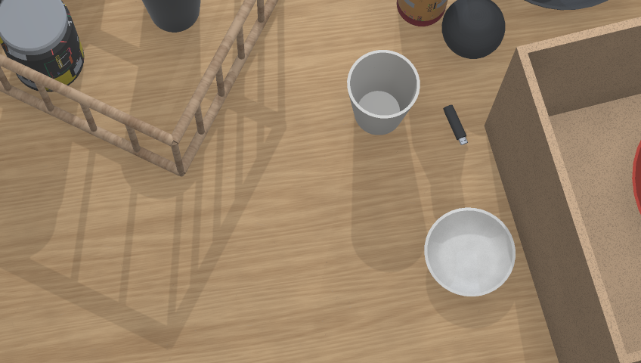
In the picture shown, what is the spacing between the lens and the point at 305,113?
149.4cm

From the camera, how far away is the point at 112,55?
1507 mm

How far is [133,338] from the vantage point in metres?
1.421

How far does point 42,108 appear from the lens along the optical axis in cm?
147.7

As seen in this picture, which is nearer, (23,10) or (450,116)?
(23,10)

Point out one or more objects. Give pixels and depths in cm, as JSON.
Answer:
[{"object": "bowl", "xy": [469, 252], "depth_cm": 145.0}, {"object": "plug", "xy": [455, 124], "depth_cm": 148.5}]

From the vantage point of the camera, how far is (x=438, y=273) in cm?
143.6

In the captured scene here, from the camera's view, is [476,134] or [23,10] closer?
[23,10]

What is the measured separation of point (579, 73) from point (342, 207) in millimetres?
278

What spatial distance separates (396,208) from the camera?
1.466 metres

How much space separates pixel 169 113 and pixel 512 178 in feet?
1.197

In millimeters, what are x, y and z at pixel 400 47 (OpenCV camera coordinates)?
(85, -144, 1517)

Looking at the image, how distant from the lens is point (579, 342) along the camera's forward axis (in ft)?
4.335

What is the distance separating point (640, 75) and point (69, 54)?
1.905ft

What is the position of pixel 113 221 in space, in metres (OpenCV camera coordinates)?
(-0.213, 0.041, 1.455)

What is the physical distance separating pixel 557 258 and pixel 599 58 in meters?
0.196

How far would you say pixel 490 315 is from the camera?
56.52 inches
